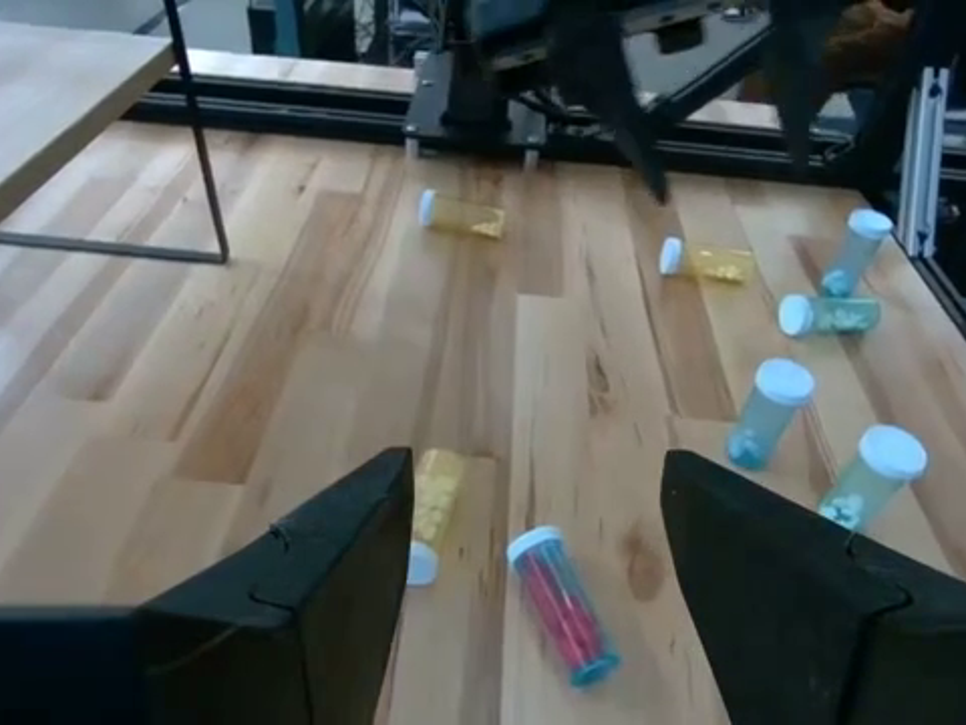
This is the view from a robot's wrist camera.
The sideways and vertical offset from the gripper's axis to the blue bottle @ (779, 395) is 5.0 in to the right and 2.5 in down.
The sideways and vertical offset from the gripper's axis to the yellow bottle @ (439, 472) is 1.5 in to the left and 4.3 in down.
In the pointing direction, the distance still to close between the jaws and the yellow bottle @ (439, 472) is 7.8 in.
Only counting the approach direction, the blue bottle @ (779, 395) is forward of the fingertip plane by 7.6 in.
